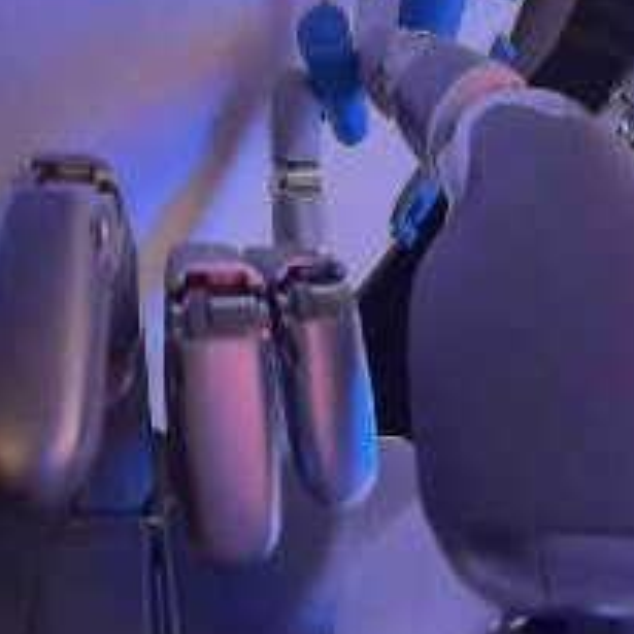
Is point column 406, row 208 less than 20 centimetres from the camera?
Nope
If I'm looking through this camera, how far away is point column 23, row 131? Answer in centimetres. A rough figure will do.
Around 8 centimetres
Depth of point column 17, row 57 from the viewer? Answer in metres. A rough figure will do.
Around 0.07 metres
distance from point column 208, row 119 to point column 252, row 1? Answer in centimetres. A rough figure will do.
Around 3 centimetres
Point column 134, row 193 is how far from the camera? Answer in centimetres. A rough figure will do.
Around 12 centimetres
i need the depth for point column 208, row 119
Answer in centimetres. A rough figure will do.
Around 12 centimetres
